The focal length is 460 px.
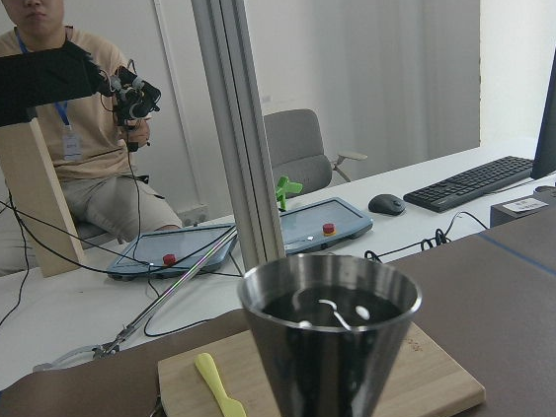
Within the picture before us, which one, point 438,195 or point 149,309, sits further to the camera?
point 438,195

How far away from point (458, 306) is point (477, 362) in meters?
0.115

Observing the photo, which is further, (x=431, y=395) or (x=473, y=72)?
(x=473, y=72)

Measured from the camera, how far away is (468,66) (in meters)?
2.272

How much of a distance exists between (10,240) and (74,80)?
0.566 meters

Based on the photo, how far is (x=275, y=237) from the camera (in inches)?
26.29

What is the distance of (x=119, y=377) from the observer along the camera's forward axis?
0.625 m

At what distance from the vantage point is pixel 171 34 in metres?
2.350

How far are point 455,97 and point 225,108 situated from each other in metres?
2.103

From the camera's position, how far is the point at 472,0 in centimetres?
214.6

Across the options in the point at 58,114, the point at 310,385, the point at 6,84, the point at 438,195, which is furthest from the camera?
the point at 58,114

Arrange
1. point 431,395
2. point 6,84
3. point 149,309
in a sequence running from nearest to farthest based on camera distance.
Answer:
point 431,395, point 149,309, point 6,84

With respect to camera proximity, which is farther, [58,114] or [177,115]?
[177,115]

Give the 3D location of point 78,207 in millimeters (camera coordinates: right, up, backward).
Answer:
(-675, 3, -1572)

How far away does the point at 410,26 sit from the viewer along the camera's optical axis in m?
2.436

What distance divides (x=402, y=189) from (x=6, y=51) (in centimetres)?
134.5

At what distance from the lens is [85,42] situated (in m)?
1.694

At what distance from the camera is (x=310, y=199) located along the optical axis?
138.1 centimetres

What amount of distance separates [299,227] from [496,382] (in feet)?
2.308

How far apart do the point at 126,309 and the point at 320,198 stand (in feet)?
2.123

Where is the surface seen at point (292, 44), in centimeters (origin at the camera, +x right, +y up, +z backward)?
(8.4, 92.3, -257.6)

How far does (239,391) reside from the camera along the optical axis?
1.762ft

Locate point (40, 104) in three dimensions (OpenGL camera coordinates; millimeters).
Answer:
(-553, 245, -1082)
